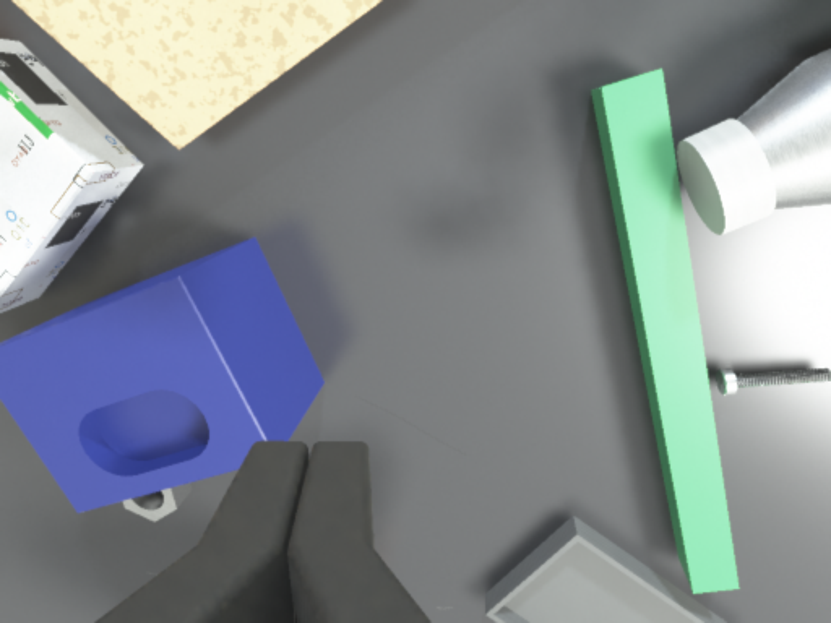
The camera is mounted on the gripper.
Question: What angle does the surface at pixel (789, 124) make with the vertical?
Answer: 48°

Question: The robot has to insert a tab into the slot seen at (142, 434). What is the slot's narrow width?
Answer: 27 mm

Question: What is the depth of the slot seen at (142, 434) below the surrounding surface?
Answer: 9 mm

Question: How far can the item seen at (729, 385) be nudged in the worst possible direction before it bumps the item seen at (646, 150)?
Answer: 7 mm

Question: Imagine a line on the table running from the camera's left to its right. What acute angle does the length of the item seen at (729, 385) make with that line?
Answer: 9°

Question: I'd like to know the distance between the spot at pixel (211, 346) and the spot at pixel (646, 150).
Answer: 143 mm

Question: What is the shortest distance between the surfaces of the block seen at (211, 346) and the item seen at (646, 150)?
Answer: 123 mm

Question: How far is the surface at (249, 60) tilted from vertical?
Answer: 57°

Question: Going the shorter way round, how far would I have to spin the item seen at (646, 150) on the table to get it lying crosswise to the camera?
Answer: 73°

